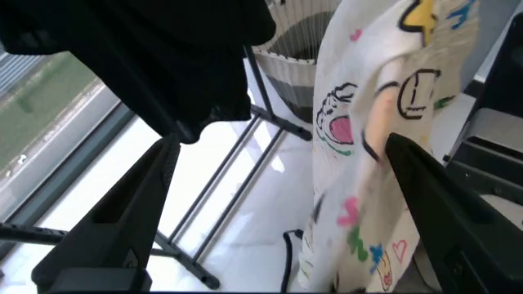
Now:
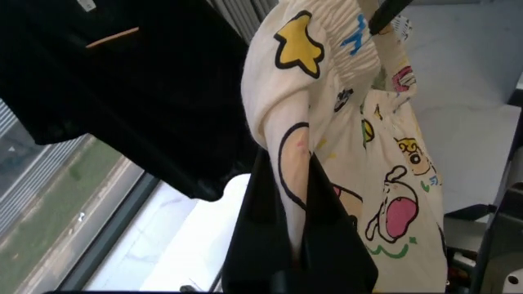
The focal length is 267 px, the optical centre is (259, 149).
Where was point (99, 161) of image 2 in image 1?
[47, 99]
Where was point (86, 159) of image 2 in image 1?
[31, 95]
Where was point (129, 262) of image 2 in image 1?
[79, 209]
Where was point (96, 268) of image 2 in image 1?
[39, 214]
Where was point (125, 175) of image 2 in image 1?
[77, 118]
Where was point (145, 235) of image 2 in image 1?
[98, 183]
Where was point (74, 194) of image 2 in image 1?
[15, 133]
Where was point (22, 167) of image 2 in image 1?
out of view
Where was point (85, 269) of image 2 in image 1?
[26, 215]
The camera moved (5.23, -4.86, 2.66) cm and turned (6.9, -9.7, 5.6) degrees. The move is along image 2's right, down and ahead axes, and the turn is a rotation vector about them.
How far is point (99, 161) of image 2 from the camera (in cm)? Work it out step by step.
Match in image 1: (47, 99)
Lens distortion: small
Without the rotation = (47, 99) rotated by (-6.9, 9.7, -5.6) degrees = (112, 152)
Disparity in x = 112 - 99 = 13 px
Pixels from centre = 112 - 259 = -147 px
Depth = (focal length * move right - pixels from centre * move ahead) / disparity = (267 * 5.23 - (-147) * 2.66) / 13 = (1396.41 - (-391.02)) / 13 = 1787.43 / 13 = 137.5 cm
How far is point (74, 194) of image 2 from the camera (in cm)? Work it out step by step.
Match in image 1: (15, 133)
Lens distortion: small
Without the rotation = (15, 133) rotated by (-6.9, 9.7, -5.6) degrees = (88, 184)
Disparity in x = 88 - 74 = 14 px
Pixels from centre = 88 - 259 = -171 px
Depth = (focal length * move right - pixels from centre * move ahead) / disparity = (267 * 5.23 - (-171) * 2.66) / 14 = (1396.41 - (-454.86)) / 14 = 1851.27 / 14 = 132.2 cm
